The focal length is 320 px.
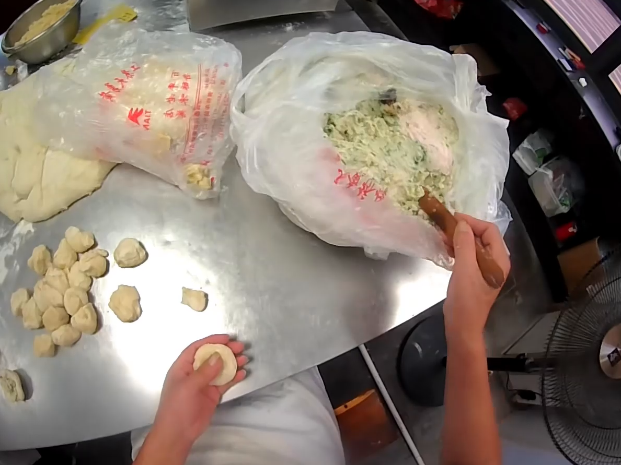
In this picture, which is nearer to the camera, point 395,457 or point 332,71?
point 332,71

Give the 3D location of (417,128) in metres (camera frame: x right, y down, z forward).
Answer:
(0.159, -0.156, 0.444)

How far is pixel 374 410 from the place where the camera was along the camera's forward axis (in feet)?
1.916

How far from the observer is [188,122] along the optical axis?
0.480 meters

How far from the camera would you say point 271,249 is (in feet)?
1.579

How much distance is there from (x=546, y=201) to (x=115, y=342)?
1.966 metres

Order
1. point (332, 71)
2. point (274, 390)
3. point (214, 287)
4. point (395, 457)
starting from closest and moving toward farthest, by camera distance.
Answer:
point (332, 71) < point (214, 287) < point (274, 390) < point (395, 457)

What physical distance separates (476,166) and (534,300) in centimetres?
156.0

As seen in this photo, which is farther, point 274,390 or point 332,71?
point 274,390

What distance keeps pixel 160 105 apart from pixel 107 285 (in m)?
0.298

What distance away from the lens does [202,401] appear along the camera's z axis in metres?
0.345

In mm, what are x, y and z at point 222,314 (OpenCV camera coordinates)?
(-126, 117, 437)

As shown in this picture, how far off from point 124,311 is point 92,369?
0.116m

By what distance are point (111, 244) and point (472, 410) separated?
553mm

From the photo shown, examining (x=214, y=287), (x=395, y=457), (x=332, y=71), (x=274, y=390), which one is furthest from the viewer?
(x=395, y=457)

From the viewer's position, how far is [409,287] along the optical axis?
0.491m

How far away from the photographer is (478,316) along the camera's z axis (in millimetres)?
301

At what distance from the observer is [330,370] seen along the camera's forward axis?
1265 millimetres

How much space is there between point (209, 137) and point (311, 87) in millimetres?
200

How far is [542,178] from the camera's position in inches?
56.53

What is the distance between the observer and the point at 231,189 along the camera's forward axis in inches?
19.37

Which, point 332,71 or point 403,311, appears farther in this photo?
point 403,311

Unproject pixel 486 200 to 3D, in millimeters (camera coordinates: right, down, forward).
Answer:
(247, -45, 403)
